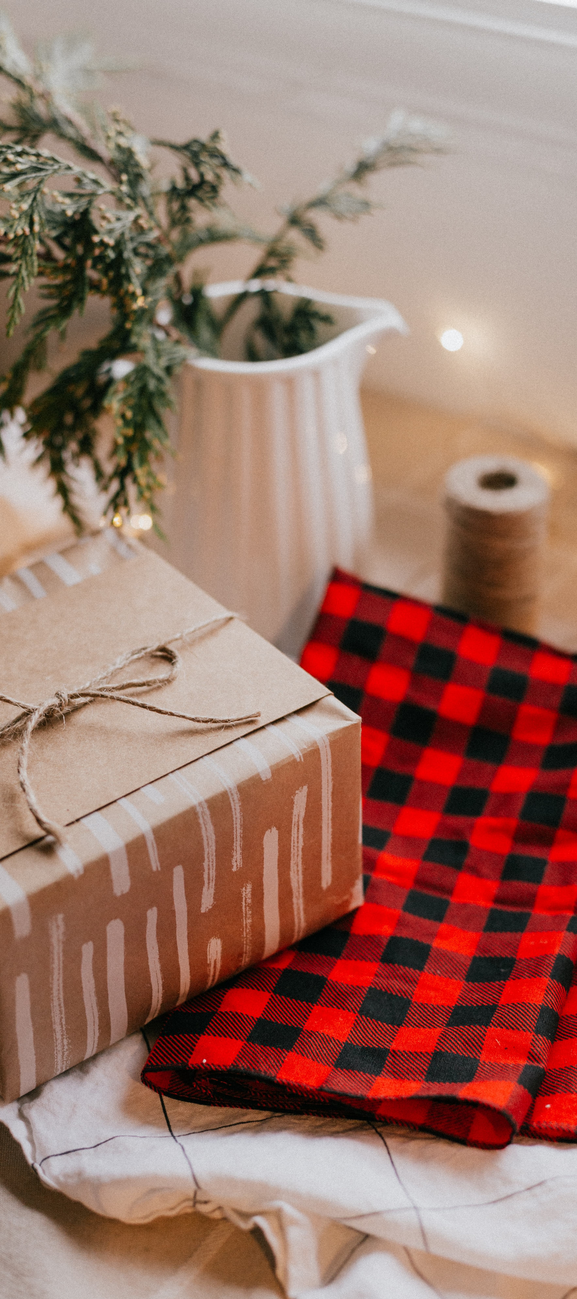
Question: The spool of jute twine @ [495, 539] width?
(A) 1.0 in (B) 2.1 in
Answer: B

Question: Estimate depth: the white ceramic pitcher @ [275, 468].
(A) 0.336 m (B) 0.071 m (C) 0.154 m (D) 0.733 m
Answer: D

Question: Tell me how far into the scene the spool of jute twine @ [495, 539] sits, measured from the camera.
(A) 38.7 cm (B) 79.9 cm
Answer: B

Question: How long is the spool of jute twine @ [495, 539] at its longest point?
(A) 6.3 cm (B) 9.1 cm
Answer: B

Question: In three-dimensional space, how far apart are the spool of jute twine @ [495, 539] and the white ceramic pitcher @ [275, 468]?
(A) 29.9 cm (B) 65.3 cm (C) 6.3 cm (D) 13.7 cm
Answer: D

